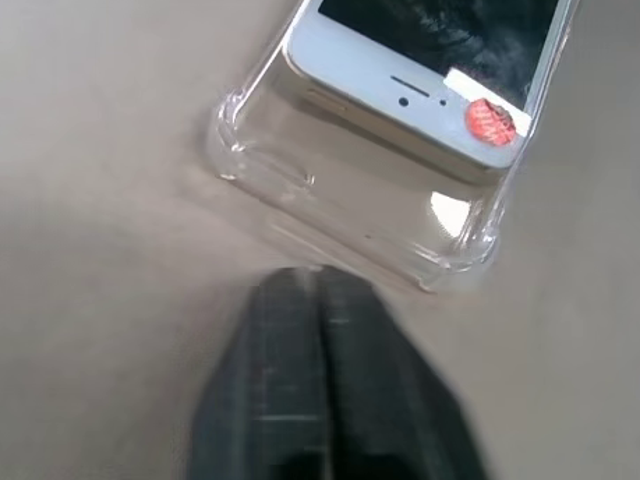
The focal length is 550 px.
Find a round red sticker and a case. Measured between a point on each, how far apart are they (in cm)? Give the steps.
Round red sticker: pixel (490, 123), depth ≈ 11.6 cm
Case: pixel (372, 211), depth ≈ 11.5 cm
Difference across the image ≈ 3.1 cm
Depth difference = 11.6 − 11.5 = 0.1 cm
Straight-line distance = √(difference across the image² + depth difference²) = √(3.1² + 0.1²) = 3.1 cm
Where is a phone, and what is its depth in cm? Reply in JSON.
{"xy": [424, 36], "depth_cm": 11.9}
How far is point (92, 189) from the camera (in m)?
0.114
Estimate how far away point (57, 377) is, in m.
0.097
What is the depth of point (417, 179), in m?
0.119
